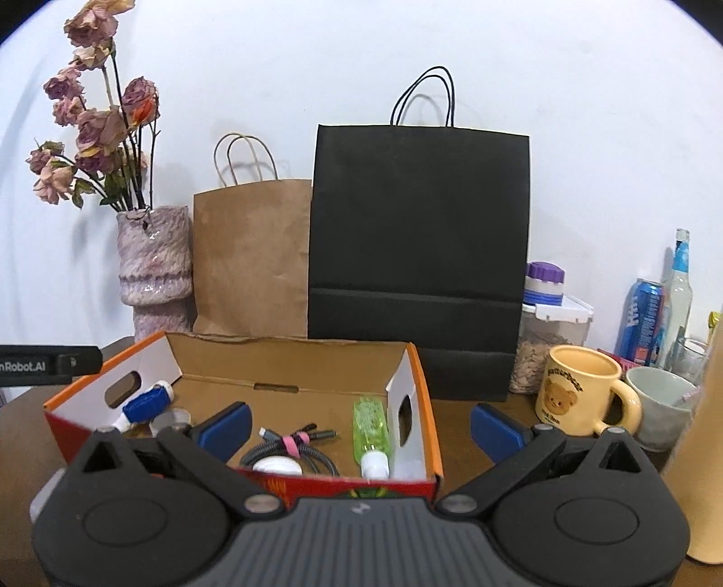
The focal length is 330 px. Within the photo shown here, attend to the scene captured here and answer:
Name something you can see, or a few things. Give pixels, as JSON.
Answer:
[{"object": "white round lid", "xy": [277, 465]}, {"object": "cream flask", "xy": [705, 451]}]

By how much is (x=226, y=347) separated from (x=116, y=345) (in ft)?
1.040

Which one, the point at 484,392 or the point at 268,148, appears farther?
the point at 268,148

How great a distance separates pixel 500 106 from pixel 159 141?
0.588 metres

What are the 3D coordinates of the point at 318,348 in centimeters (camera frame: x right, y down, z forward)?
(-5.2, 2.6, 39.2)

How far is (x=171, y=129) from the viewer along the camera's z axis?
46.1 centimetres

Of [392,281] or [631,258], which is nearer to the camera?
[392,281]

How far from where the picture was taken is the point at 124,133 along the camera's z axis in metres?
0.317

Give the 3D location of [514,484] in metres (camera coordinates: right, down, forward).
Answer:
(0.033, 0.034, 0.061)

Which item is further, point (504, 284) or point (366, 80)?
point (366, 80)

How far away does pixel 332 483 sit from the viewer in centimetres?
17.3

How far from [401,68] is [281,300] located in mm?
394

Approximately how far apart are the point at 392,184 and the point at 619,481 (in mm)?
358

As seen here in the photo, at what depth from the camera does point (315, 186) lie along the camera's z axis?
1.196 ft

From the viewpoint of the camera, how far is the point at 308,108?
430 mm

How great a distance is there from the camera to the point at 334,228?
373mm

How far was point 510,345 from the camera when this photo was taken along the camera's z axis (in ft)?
1.227

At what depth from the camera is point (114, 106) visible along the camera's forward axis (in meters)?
0.278
